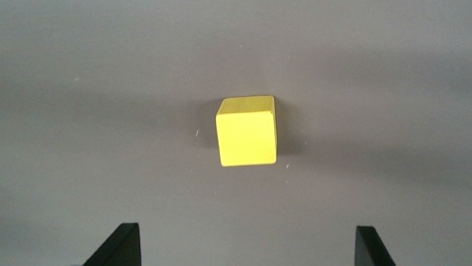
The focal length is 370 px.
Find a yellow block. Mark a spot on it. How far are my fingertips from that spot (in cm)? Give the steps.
Where the fingertips would meet: pixel (251, 235), depth ~ 16.4 cm
Yellow block: pixel (245, 118), depth ~ 31.4 cm
Ahead = object depth - fingertip depth = 31.4 - 16.4 = 15.0 cm
Right of the fingertips ~ -1.5 cm
Down from the fingertips ~ -4.5 cm
Total distance = sqrt(ahead**2 + right**2 + down**2) = sqrt(15.0**2 + (-1.5)**2 + (-4.5)**2) = 15.7 cm
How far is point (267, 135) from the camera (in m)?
0.317
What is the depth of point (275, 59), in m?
0.347
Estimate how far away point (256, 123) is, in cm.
31.5
